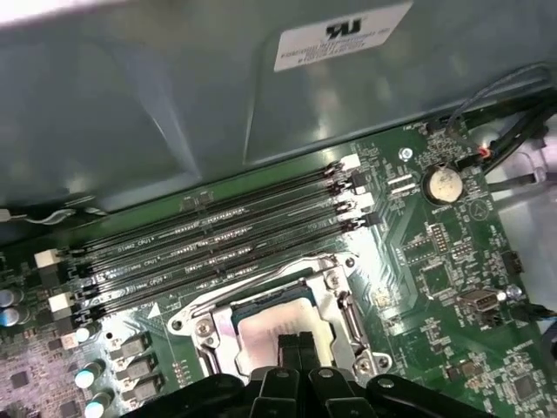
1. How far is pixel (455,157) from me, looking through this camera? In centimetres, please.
20.1 centimetres.
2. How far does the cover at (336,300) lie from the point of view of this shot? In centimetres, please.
17.6 centimetres.
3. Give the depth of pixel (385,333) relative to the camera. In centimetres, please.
18.5 centimetres.
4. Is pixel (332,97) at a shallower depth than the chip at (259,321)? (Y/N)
Y.
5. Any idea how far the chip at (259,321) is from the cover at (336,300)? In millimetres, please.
40 millimetres.
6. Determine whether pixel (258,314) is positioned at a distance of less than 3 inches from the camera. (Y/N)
N.
